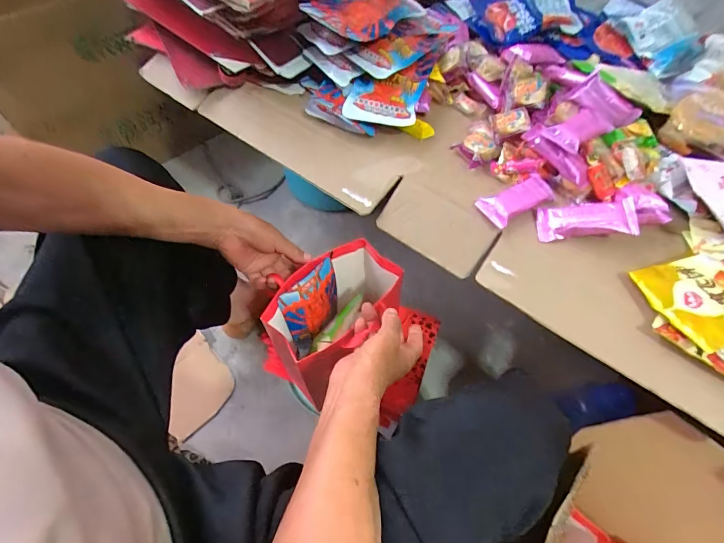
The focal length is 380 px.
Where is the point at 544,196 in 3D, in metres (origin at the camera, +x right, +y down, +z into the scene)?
(0.224, -0.092, 0.470)

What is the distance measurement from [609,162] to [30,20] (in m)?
1.02

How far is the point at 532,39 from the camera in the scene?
631 millimetres

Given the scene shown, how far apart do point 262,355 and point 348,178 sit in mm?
517

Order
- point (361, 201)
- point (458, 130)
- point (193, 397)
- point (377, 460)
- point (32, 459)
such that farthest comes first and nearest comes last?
point (193, 397) > point (458, 130) > point (361, 201) > point (377, 460) > point (32, 459)

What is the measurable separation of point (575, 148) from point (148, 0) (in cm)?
64.2

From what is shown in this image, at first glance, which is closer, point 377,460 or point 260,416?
point 377,460

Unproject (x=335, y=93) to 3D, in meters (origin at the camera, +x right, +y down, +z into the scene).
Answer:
(-0.039, -0.259, 0.556)

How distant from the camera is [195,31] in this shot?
0.57m

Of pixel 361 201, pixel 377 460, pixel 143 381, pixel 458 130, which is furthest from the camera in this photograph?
pixel 458 130

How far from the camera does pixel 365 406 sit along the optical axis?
0.34 meters

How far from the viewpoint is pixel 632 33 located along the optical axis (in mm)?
593

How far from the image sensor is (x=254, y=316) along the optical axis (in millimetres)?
795

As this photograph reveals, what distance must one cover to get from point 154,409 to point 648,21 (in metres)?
0.86

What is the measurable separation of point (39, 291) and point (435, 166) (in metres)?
0.47

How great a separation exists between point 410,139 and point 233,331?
1.874 ft

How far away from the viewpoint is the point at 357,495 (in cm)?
28.0

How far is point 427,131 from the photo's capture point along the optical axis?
1.744 feet

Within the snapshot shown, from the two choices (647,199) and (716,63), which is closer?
(647,199)

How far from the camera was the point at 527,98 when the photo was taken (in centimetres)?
51.9

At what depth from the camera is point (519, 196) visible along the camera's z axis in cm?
46.6

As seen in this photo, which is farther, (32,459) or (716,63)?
(716,63)

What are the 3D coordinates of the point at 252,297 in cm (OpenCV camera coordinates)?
(-21.0, 5.0, 73.7)
